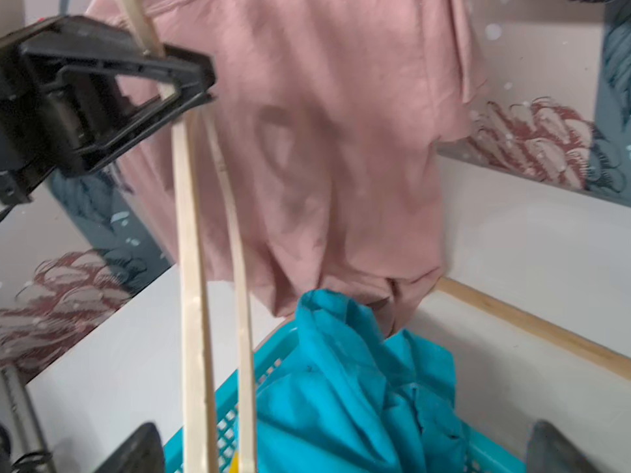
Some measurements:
[request] If I wanted my jaws lined up with the teal basket near (492, 467), how far would I slide sideways?
[1] 11.2 cm to the right
[2] 11.2 cm to the left
[reply] [1] 11.2 cm to the right
[request] How much more must the gripper move forward for its fingers to be level with the teal basket near (492, 467)?
[1] 14.6 cm
[2] 9.0 cm
[reply] [1] 14.6 cm
[request] State the up/down offset of the teal basket near (492, 467) from the gripper's pointing line in the gripper's own frame.
[1] 23.0 cm up
[2] 23.0 cm down
[reply] [2] 23.0 cm down
